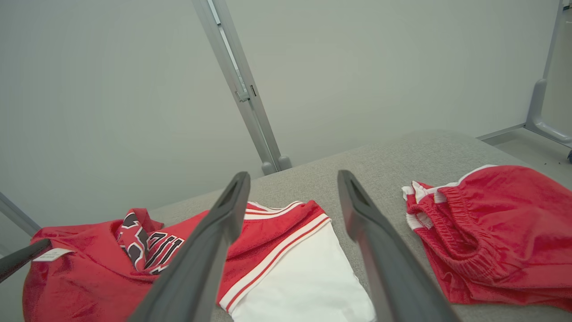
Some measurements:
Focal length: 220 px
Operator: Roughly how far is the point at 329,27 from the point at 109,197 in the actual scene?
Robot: Best guess: 85.8 cm.
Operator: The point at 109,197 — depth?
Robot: Maybe 72.2 cm.
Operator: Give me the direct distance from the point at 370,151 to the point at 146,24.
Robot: Looks like 56.5 cm.
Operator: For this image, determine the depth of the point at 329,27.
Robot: Roughly 54.3 cm from the viewpoint.
